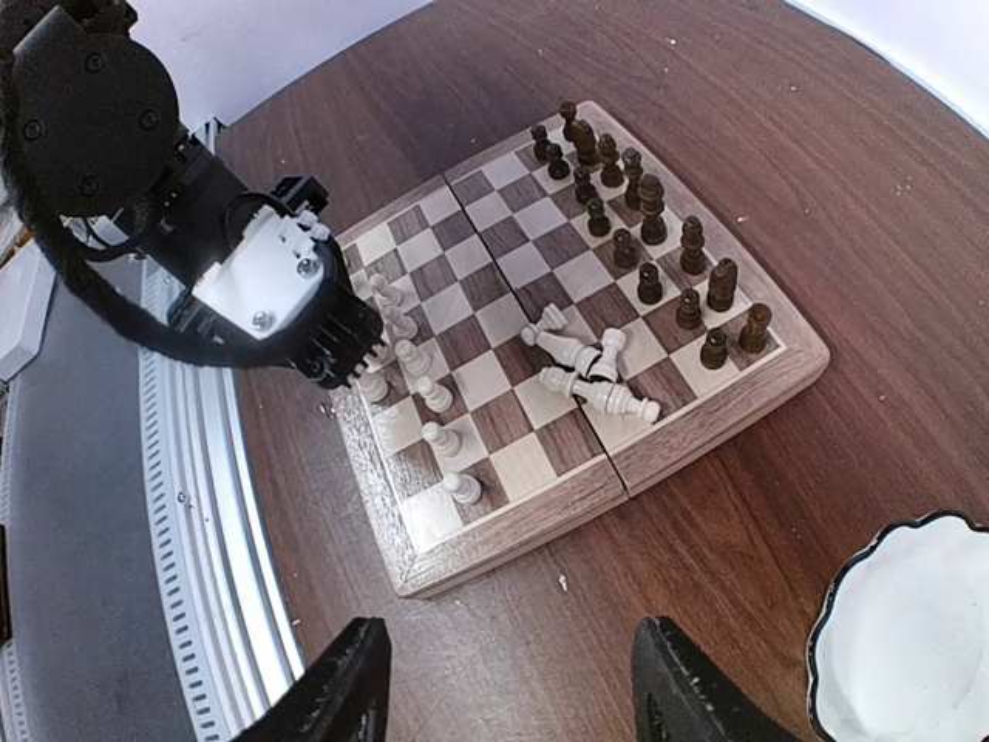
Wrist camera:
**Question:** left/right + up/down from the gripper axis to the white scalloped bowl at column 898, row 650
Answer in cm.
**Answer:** right by 20.9 centimetres, down by 12.9 centimetres

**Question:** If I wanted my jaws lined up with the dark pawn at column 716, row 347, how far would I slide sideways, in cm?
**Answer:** right by 11.0 centimetres

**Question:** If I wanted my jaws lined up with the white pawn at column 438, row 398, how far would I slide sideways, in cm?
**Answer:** left by 4.0 centimetres

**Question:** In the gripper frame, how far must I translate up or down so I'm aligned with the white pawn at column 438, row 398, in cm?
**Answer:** down by 5.2 centimetres

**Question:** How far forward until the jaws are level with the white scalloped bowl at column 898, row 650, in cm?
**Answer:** 5.6 centimetres

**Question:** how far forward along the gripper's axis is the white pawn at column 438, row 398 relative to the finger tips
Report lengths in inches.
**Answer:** 8.3 inches

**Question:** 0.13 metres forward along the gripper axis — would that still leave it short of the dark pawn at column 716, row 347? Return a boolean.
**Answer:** true

